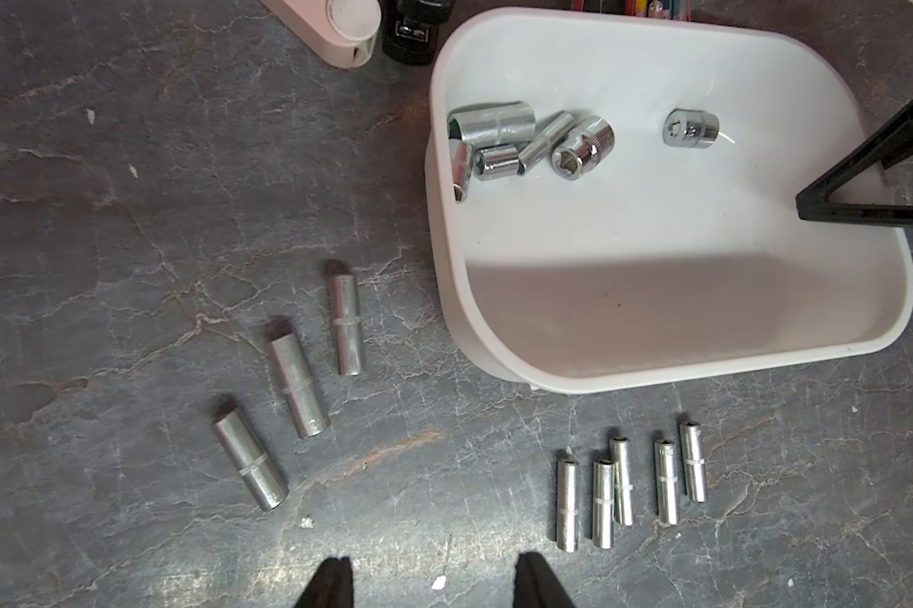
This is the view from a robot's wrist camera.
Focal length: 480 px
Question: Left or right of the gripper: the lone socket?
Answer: right

